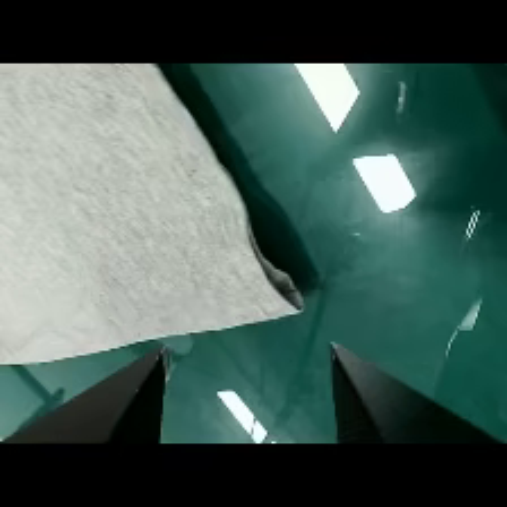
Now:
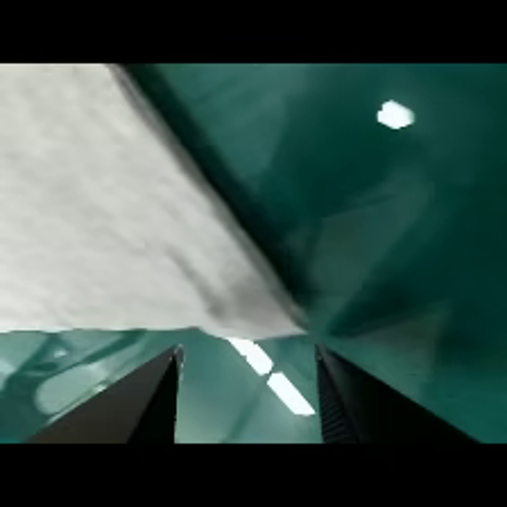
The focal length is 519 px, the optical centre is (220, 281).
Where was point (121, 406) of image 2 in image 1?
on the gripper
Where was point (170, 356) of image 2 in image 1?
on the gripper
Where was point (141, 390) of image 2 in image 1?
on the gripper
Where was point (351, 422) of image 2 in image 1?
on the gripper
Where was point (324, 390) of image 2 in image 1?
on the gripper
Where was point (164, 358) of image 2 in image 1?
on the gripper
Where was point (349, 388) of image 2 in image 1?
on the gripper
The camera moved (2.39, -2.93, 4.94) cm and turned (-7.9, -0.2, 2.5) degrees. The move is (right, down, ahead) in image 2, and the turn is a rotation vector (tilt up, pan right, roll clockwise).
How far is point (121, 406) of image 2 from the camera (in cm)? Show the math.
Match in image 1: it moves with the camera, so can't triangulate
Depth ≈ 12.1 cm
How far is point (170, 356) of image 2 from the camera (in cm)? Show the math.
Match in image 1: it moves with the camera, so can't triangulate
Depth ≈ 15.5 cm
